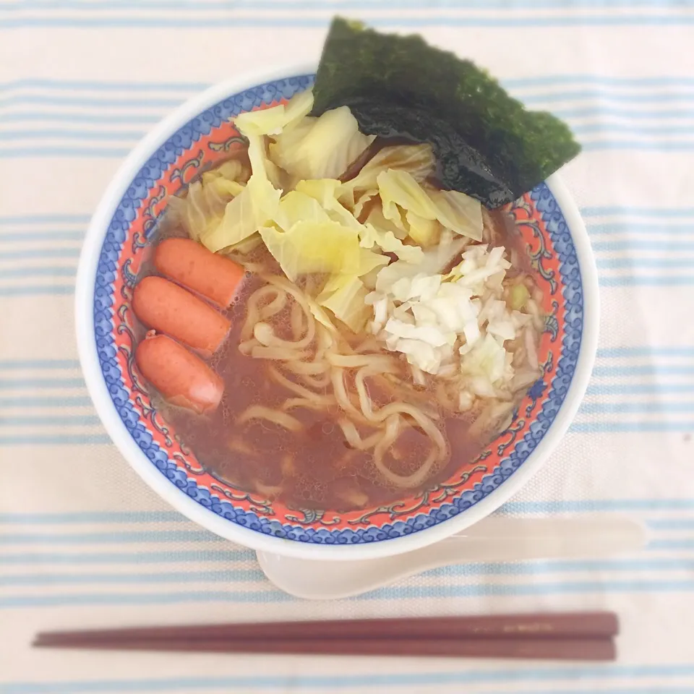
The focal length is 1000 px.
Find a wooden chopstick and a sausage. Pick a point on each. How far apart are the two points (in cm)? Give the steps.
Wooden chopstick: at (372, 638), depth ≈ 38.5 cm
Sausage: at (179, 314), depth ≈ 37.1 cm
Offset in the image plane ≈ 14.3 cm
Depth offset = 38.5 - 37.1 = 1.4 cm
Total distance = √(offset in the image plane² + depth offset²) = √(14.3² + 1.4²) = 14.4 cm
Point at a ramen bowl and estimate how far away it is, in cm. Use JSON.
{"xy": [256, 512], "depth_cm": 35.1}
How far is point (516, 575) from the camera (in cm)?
39.2
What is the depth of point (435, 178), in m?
0.384
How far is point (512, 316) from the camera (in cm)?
37.8
